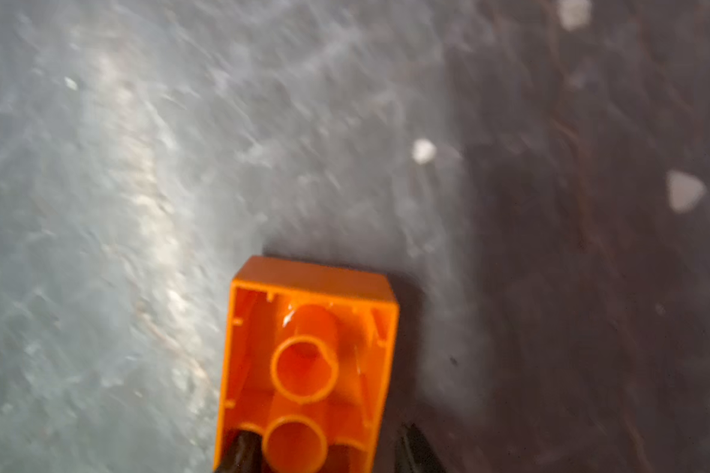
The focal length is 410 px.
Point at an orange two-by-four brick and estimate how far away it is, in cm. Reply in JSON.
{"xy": [311, 330], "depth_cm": 8.2}
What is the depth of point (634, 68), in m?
0.092
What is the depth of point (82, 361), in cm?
10.2
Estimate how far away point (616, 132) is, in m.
0.094
